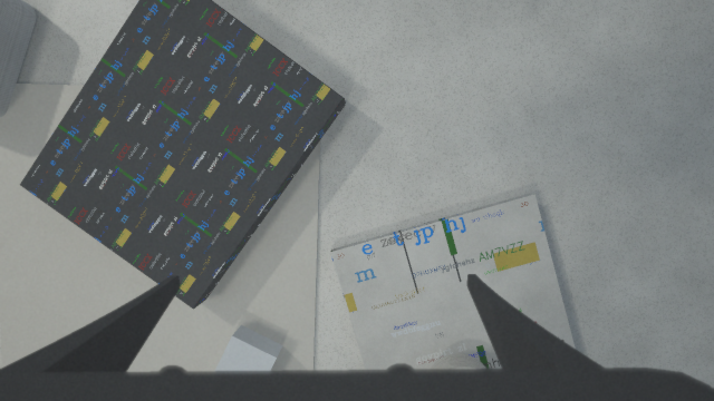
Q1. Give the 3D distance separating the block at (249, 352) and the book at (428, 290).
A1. Around 14.2 centimeters.

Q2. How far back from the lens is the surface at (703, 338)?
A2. Roughly 27.4 centimeters.

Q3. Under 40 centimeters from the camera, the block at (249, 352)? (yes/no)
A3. yes

